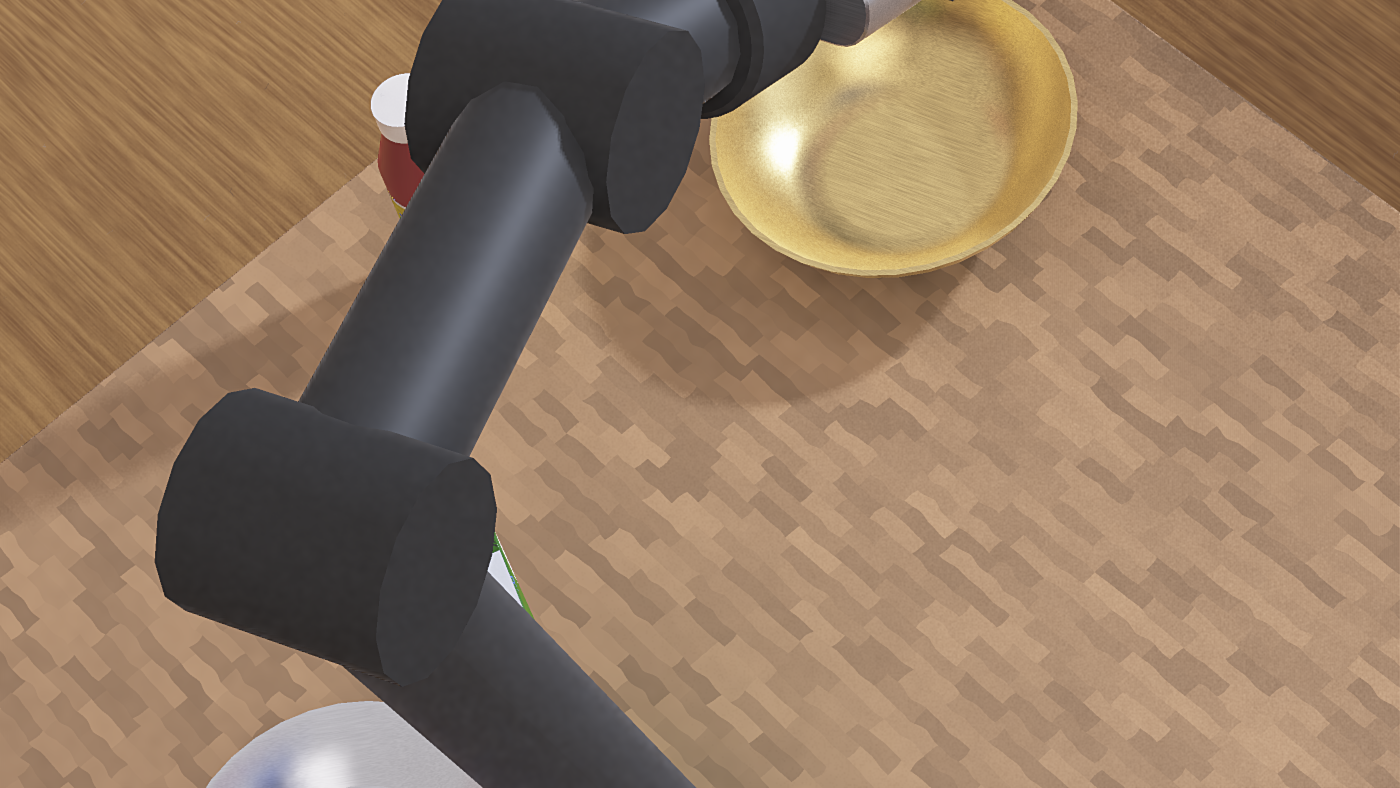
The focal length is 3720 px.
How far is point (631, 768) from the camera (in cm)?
128.8
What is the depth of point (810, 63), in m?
1.81
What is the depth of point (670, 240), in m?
1.80
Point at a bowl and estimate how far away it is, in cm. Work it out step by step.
Position in the image: (903, 141)
Endpoints: (735, 213), (1072, 78)
Size in the image = √((1072 − 735)² + (213 − 78)²) = 363 px
True size ≈ 17.2 cm
Depth = focal length × true size / size in the image = 3720 × 17.2 / 363 = 176.3 cm
